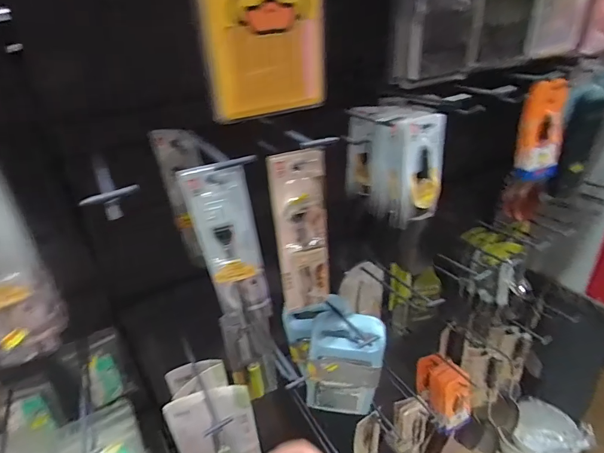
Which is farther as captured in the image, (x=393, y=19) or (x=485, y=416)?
(x=485, y=416)

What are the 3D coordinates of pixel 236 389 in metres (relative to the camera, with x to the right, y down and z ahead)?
(-0.095, 0.238, 0.570)

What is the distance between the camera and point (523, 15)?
0.535 meters

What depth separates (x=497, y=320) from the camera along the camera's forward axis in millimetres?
973

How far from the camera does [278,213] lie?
48.3 cm

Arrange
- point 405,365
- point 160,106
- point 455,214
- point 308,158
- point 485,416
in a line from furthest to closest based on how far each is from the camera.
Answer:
1. point 405,365
2. point 485,416
3. point 455,214
4. point 160,106
5. point 308,158

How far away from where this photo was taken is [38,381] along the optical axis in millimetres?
572

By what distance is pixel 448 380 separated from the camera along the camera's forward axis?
909 millimetres

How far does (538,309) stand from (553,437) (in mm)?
506

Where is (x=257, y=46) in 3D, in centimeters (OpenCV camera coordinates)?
(-4.3, -17.4, 37.9)

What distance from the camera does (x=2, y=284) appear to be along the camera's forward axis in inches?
13.92

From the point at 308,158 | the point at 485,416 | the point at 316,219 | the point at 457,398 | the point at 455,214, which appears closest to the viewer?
the point at 308,158

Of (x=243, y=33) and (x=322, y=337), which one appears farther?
(x=322, y=337)

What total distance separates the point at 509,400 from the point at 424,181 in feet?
2.948

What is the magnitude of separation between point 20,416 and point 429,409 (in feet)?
2.426

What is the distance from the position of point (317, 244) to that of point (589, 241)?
2.984 ft

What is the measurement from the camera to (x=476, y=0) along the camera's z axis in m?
0.488

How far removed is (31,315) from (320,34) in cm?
40.5

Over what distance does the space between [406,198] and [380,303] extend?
1.250 feet

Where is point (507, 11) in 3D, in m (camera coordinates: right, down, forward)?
(0.276, -0.289, 0.526)

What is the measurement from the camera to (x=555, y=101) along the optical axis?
66.0 cm

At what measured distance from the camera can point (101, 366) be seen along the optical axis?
0.655 meters

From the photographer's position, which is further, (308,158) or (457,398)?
(457,398)
